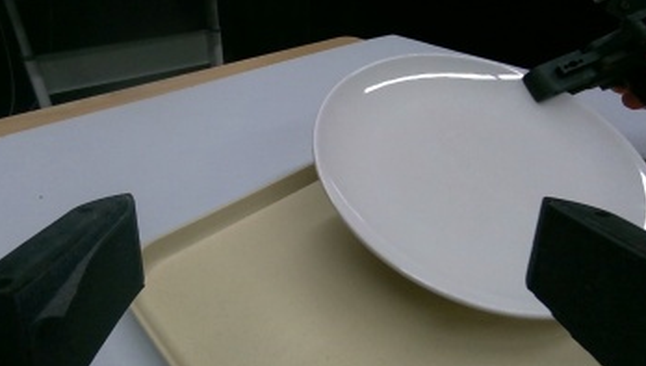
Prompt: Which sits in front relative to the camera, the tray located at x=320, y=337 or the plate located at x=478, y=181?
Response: The tray

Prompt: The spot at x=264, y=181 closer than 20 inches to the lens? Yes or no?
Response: Yes

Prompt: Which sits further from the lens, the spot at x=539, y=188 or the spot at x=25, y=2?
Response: The spot at x=25, y=2

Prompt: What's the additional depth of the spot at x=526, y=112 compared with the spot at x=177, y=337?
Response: 4.3 inches

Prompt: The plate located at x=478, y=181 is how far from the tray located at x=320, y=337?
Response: 5.7 inches

